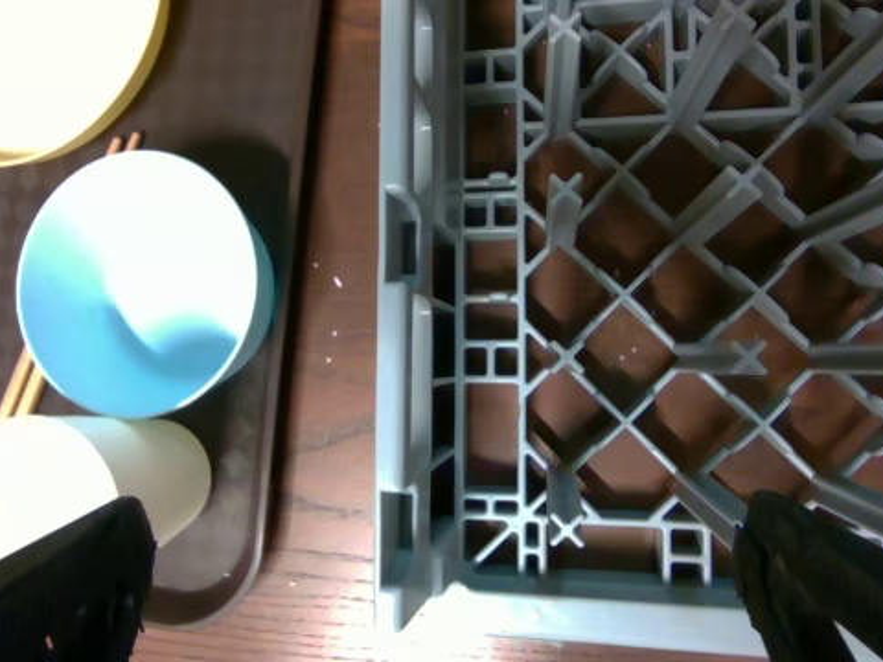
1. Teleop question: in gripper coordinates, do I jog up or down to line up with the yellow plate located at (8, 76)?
It's up.
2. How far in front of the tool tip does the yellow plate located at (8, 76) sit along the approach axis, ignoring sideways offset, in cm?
It's 28.8 cm.
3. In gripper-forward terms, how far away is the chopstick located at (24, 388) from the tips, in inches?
Approx. 8.1 in.
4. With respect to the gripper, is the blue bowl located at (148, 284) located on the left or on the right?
I'm going with left.
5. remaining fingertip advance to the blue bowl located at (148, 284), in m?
Roughly 0.218 m.
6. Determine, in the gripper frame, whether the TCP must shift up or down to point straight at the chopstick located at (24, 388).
You'd move down.
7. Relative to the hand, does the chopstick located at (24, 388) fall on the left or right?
Left for the chopstick located at (24, 388).
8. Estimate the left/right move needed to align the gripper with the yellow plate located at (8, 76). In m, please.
From here, 0.242 m left.
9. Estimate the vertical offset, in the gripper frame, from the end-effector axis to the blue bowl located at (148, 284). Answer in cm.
It's 3.6 cm down.
